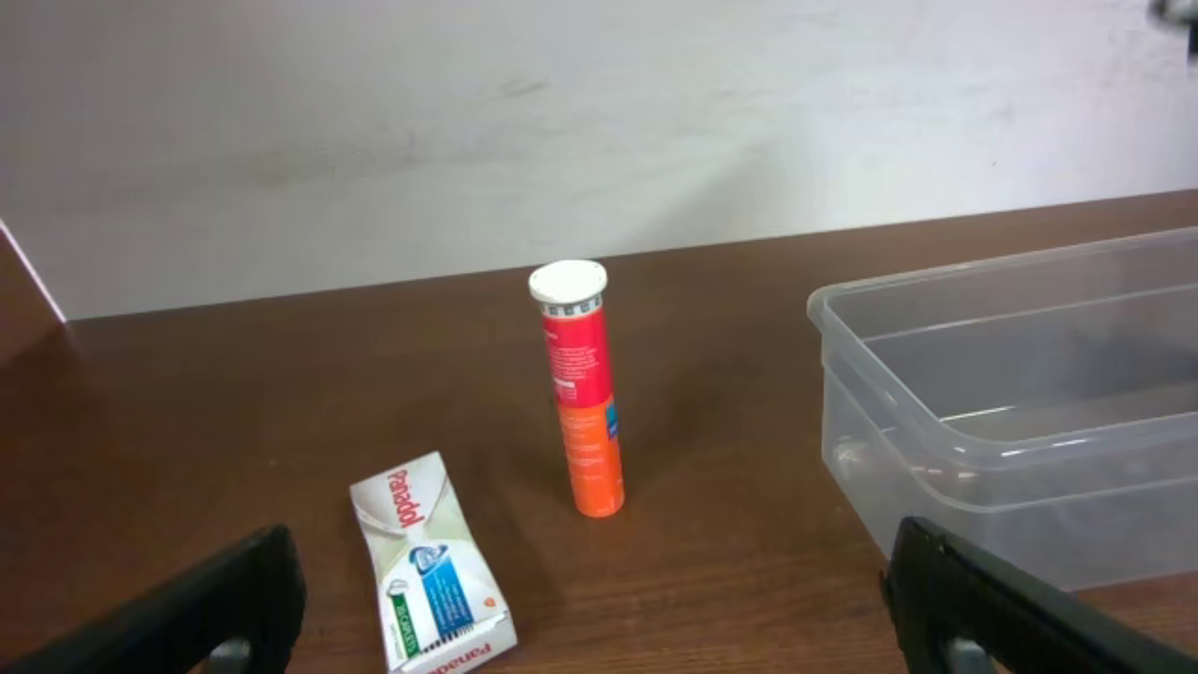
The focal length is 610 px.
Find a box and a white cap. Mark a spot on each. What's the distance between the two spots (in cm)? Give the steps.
Box: pixel (442, 607), depth: about 24.9 cm
White cap: pixel (568, 281), depth: about 26.7 cm
Offset across the image: about 14.5 cm
Depth offset = 26.7 - 24.9 = 1.8 cm
Distance = sqrt(offset across the image^2 + depth offset^2) = sqrt(14.5^2 + 1.8^2) = 14.6 cm
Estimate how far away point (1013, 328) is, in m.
0.326
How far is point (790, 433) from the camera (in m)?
0.368
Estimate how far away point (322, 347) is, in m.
0.531
